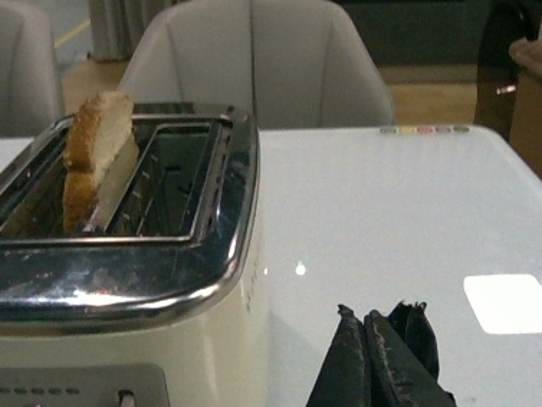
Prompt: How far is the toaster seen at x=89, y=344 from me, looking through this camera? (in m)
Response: About 0.231 metres.

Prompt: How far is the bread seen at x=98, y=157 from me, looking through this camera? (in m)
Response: About 0.320 metres.

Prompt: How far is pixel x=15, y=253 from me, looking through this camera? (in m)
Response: About 0.259 metres.

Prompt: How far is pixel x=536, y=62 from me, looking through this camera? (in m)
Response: About 1.529 metres.

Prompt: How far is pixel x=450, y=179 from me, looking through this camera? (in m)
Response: About 0.710 metres.

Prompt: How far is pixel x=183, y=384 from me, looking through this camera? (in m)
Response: About 0.248 metres.

